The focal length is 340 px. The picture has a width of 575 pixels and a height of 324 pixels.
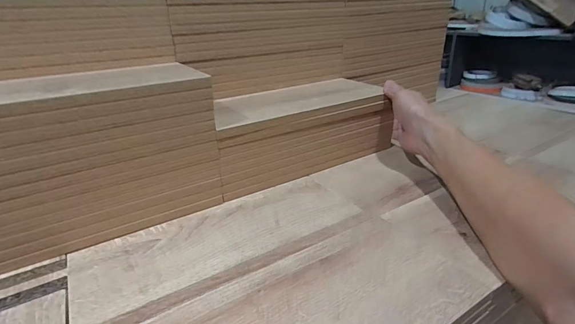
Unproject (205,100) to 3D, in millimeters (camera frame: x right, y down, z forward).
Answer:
(-90, -67, 367)

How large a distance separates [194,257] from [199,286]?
0.135 ft

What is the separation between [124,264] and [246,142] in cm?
18.6

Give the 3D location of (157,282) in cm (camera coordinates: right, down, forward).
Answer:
(-11.7, 10.9, 30.3)

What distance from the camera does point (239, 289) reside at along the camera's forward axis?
288 mm

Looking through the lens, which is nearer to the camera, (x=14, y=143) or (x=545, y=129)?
(x=14, y=143)

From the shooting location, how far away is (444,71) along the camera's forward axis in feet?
8.583

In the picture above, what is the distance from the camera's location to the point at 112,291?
0.296m

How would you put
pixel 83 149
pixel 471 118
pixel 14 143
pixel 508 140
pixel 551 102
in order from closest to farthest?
pixel 14 143
pixel 83 149
pixel 508 140
pixel 471 118
pixel 551 102

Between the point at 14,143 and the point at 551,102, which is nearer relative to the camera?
the point at 14,143

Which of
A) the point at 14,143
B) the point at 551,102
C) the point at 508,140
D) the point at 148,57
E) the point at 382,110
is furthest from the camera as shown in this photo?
the point at 551,102

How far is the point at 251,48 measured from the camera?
50.6 centimetres

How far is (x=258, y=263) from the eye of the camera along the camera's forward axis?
0.320 m

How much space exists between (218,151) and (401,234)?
0.224m

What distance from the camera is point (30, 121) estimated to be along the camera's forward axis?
292 mm

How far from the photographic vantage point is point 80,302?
28.6 centimetres

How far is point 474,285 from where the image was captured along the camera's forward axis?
11.16 inches

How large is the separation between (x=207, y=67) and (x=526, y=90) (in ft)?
8.354

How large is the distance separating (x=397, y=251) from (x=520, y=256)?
0.097 m

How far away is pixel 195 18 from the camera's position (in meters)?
0.456

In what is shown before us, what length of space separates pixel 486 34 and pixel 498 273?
98.97 inches

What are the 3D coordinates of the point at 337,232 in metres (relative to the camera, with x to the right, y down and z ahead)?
(0.053, 0.075, 0.358)
